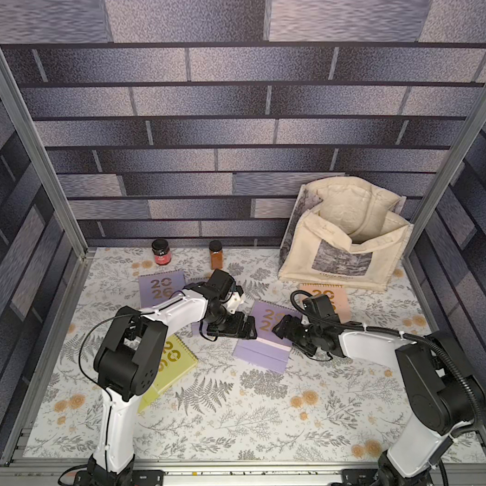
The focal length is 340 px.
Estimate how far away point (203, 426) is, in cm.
84.5
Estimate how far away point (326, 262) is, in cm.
103.8
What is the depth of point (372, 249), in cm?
95.4
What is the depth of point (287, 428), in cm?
84.1
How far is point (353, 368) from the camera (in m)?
0.94
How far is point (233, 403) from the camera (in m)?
0.88
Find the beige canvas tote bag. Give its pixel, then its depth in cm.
(353, 231), 112.2 cm
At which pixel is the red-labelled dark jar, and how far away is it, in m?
(161, 252), 1.130 m
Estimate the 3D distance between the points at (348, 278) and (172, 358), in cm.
60.3
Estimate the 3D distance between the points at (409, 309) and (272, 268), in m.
0.45
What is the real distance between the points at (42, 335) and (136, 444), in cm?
46.0
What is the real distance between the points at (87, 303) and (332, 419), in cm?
80.1
